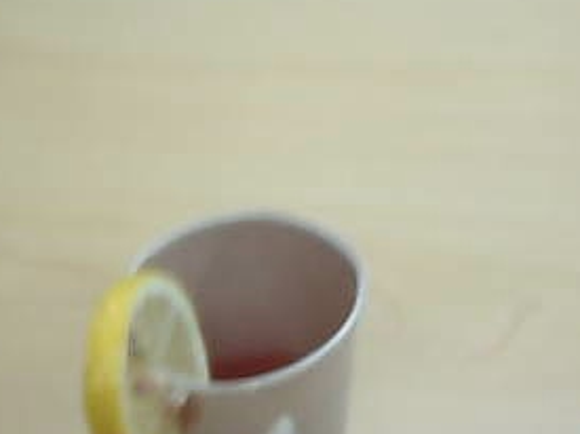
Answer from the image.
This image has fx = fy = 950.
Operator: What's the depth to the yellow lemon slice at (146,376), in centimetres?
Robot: 25.3 cm
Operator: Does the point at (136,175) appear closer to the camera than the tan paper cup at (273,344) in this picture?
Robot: no
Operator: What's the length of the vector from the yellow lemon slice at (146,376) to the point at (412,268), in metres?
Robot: 0.196 m
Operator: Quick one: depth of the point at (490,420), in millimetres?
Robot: 357 mm
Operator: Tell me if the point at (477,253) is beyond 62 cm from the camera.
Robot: no
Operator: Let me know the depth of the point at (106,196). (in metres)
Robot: 0.483 m
